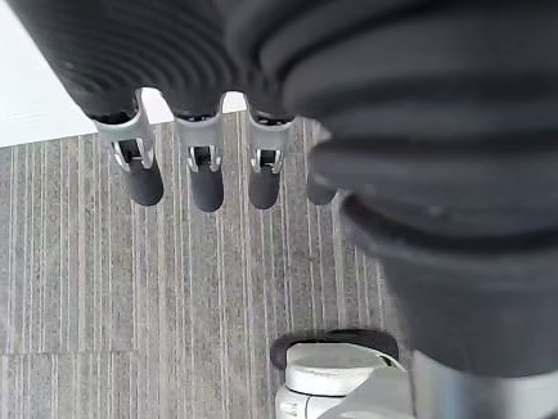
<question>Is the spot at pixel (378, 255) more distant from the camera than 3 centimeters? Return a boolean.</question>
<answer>true</answer>
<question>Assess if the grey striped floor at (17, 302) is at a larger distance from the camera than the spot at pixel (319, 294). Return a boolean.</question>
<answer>true</answer>
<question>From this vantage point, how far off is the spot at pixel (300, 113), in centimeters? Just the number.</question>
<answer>7.6</answer>
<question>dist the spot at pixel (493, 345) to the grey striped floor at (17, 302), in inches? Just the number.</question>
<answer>31.2</answer>
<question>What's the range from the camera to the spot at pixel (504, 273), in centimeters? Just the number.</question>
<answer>5.8</answer>
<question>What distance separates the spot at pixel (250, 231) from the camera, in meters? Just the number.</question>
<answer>0.613</answer>
